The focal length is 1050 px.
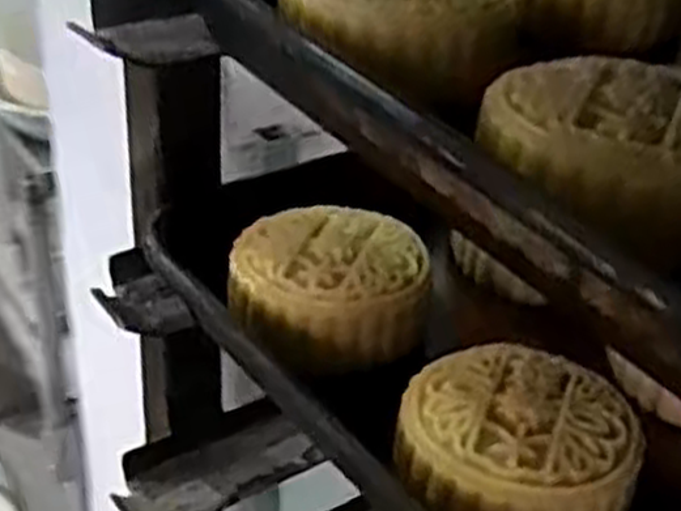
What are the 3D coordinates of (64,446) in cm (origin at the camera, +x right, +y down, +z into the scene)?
(-32.1, 22.2, 123.1)

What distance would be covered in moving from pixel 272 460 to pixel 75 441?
0.820 metres

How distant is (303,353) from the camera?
1.112 ft

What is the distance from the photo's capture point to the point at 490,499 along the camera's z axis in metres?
0.266

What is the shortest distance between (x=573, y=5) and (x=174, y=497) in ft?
0.788

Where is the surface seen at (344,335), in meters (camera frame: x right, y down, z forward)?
(0.001, 0.025, 0.332)

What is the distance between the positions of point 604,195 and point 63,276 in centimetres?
97.8

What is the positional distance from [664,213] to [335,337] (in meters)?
0.133

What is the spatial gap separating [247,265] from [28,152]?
0.784m

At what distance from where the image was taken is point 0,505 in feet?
4.852

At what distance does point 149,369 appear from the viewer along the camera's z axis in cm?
42.3

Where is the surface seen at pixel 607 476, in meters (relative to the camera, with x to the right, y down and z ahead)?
(0.070, 0.058, 0.272)

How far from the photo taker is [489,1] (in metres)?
0.289

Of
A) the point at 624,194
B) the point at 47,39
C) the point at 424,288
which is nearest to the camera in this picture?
the point at 624,194

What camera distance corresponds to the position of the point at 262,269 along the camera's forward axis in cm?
33.8

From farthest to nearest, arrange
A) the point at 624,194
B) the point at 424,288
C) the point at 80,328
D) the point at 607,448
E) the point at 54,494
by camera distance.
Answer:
the point at 54,494, the point at 80,328, the point at 424,288, the point at 607,448, the point at 624,194

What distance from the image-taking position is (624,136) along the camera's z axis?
21.8 cm

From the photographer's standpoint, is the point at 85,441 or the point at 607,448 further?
the point at 85,441

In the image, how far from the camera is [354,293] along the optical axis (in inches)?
13.08

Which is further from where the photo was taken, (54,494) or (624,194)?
(54,494)

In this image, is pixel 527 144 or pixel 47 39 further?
pixel 47 39

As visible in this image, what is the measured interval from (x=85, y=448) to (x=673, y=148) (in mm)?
1115

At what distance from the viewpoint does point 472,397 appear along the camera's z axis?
0.959ft
